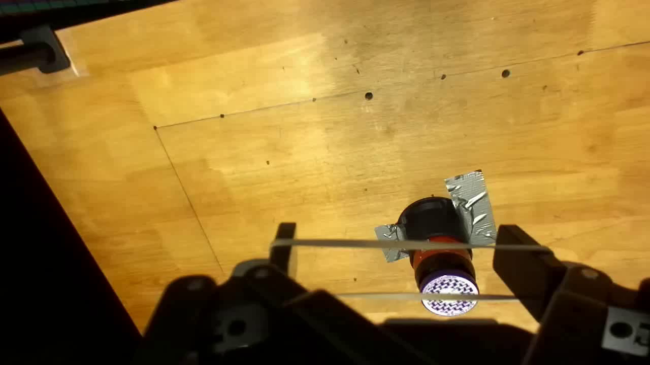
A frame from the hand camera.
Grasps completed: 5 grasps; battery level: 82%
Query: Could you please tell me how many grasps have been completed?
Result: 5 grasps have been completed.
Query: Given the spot @ (445,266) and the spot at pixel (132,98), return the one farther from the camera.
Result: The spot at pixel (132,98) lies farther out.
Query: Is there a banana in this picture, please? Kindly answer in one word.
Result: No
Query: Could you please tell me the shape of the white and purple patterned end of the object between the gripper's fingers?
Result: Round, like a disc.
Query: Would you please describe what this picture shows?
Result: A black gripper with pale bands stretched between its fingers is over a wooden surface, where a black and red object with a round, purple-patterned white end sits beside strips of silver tape.
